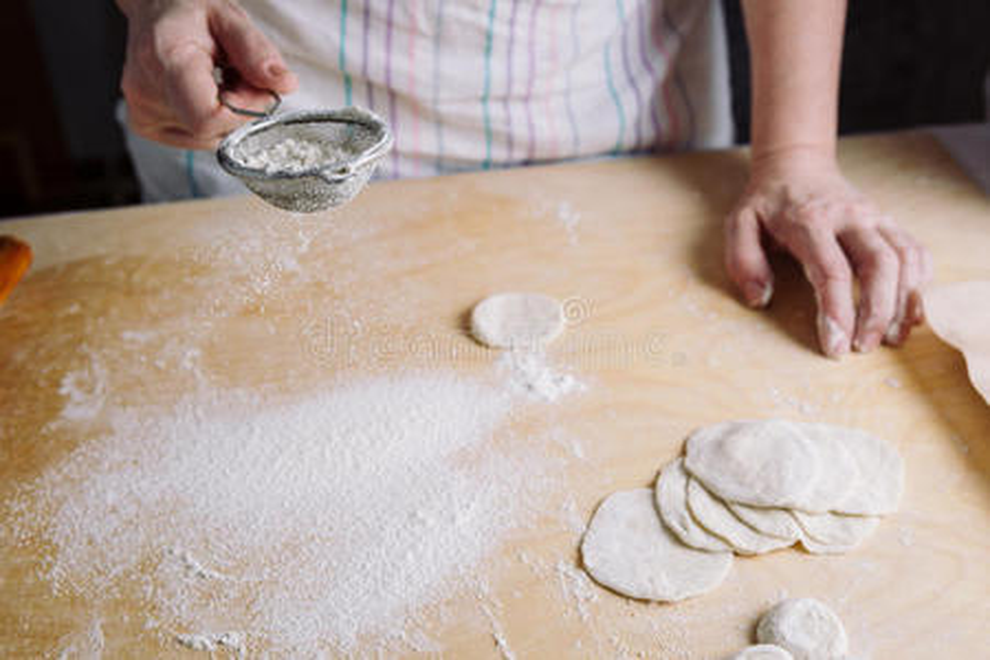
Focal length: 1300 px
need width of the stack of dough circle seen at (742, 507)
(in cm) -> Roughly 18.0 centimeters.
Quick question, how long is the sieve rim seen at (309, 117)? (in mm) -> Probably 102 millimeters.
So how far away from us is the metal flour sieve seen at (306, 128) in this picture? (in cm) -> It's about 76.6 centimeters away.
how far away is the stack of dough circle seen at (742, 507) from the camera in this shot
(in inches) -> The depth is 27.7 inches.
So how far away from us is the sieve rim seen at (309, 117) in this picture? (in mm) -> Close to 769 millimeters.
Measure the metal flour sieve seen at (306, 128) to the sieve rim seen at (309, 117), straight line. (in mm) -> I'd say 8 millimeters.
